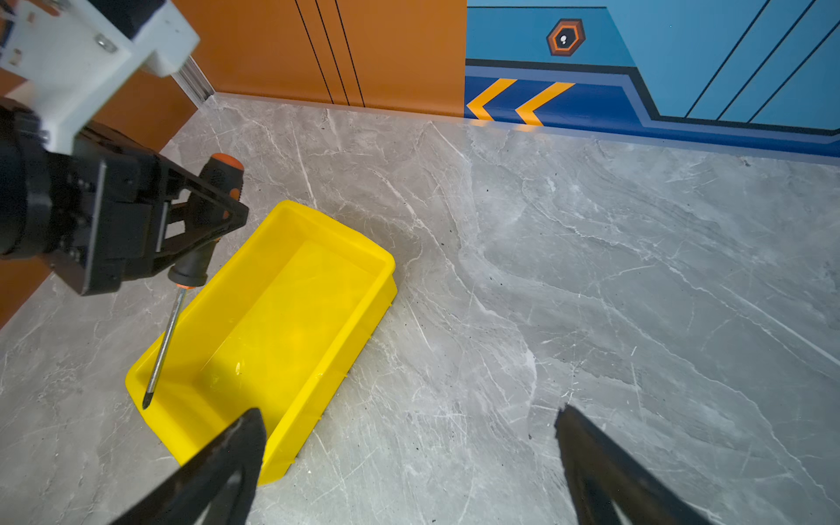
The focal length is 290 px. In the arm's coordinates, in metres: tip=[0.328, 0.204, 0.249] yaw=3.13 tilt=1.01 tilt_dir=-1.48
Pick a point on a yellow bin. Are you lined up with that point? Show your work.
Yellow bin: pixel (281, 327)
Going straight down, the gripper lands at: (444, 433)
Error right in the image ≈ -0.196 m
Error up in the image ≈ 0.109 m
Image right, in the arm's axes = (cos(yaw), sin(yaw)) = (cos(3.13), sin(3.13)) = (-1.000, 0.012)
Image up, in the arm's axes = (-sin(yaw), cos(yaw)) = (-0.012, -1.000)
Move = error right × image right + error up × image up = -0.196 × (-1.000, 0.012) + 0.109 × (-0.012, -1.000) = (0.195, -0.111) m
Goal = tip + move = (0.328, 0.204) + (0.195, -0.111) = (0.523, 0.093) m
Length of the move = √(0.195² + (-0.111)²) = 0.224 m
Lined up (within 0.02 m)? 0.224 ≥ 0.02, so no
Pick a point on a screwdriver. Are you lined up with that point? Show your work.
Screwdriver: pixel (165, 340)
Going straight down, the gripper lands at: (444, 433)
Error right in the image ≈ -0.222 m
Error up in the image ≈ 0.062 m
Image right, in the arm's axes = (cos(yaw), sin(yaw)) = (cos(3.13), sin(3.13)) = (-1.000, 0.012)
Image up, in the arm's axes = (-sin(yaw), cos(yaw)) = (-0.012, -1.000)
Move = error right × image right + error up × image up = -0.222 × (-1.000, 0.012) + 0.062 × (-0.012, -1.000) = (0.221, -0.065) m
Goal = tip + move = (0.328, 0.204) + (0.221, -0.065) = (0.549, 0.139) m
Length of the move = √(0.221² + (-0.065)²) = 0.230 m
Lined up (within 0.02 m)? 0.230 ≥ 0.02, so no
